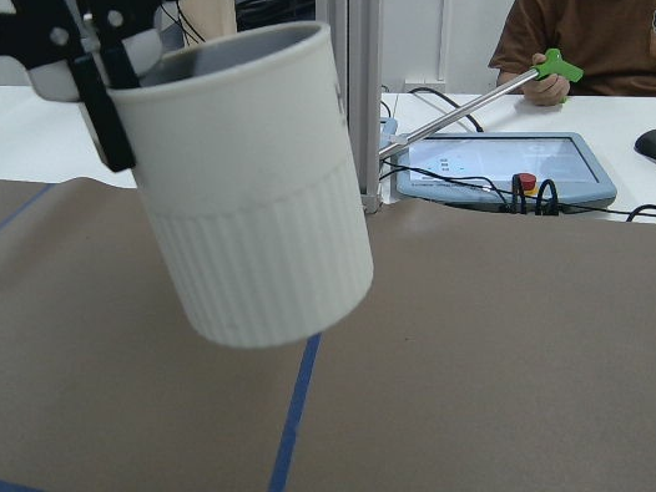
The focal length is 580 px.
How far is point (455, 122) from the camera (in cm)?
107.0
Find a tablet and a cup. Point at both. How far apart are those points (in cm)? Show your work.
Tablet: at (563, 158), depth: about 89.1 cm
Cup: at (243, 173), depth: about 21.4 cm
Gap in the image plane: about 45.6 cm
Depth gap = 89.1 - 21.4 = 67.7 cm
Straight-line distance = sqrt(gap in the image plane^2 + depth gap^2) = sqrt(45.6^2 + 67.7^2) = 81.6 cm
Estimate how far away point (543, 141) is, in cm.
95.0
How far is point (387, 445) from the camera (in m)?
0.38
